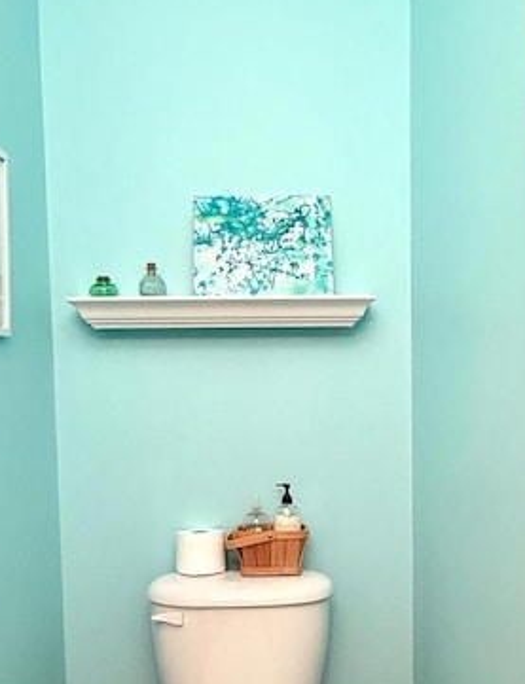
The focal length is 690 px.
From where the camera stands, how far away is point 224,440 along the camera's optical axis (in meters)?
1.74

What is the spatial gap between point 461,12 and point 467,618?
1208mm

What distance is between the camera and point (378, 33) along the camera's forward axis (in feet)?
5.86

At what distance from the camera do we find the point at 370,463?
1755 millimetres

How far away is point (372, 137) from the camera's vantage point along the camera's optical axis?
1.78 metres

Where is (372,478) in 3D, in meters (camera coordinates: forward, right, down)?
(1.75, 0.29, 0.36)

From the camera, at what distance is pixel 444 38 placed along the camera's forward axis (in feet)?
5.00

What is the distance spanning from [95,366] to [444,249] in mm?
888

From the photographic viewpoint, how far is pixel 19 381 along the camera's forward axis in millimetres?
1516

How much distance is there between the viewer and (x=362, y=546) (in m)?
1.75

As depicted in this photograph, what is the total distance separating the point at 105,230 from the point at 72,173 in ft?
0.52

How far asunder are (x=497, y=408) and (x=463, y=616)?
479 millimetres

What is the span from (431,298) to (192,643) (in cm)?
97

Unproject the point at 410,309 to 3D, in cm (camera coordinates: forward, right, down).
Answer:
(177, 38, -7)

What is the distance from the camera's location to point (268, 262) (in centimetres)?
173

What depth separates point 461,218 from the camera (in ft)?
4.62

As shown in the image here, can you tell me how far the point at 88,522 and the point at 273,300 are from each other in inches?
29.2

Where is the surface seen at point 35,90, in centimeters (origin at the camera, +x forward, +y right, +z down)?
(171, -54, -59)
